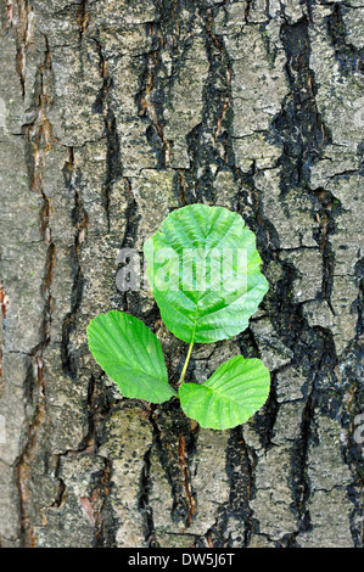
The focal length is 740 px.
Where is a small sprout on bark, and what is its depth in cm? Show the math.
Position in the image: (195, 314)
Edge pixels: (183, 409), (210, 207)
Apparent size = √((210 - 183)² + (409 - 207)²) = 204 px
Physical size ≈ 10.0 cm
Distance from the camera = focal length × physical size / apparent size = 740 × 10.0 / 204 = 36.3 cm
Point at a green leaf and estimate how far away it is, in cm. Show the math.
Position in the image: (205, 273)
Edge pixels: (192, 205), (216, 341)
Apparent size = √((216 - 192)² + (341 - 205)²) = 138 px
Physical size ≈ 6.8 cm
Distance from the camera = focal length × physical size / apparent size = 740 × 6.8 / 138 = 36.5 cm
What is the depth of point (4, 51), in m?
0.390
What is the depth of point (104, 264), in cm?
38.5
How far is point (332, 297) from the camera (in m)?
0.382
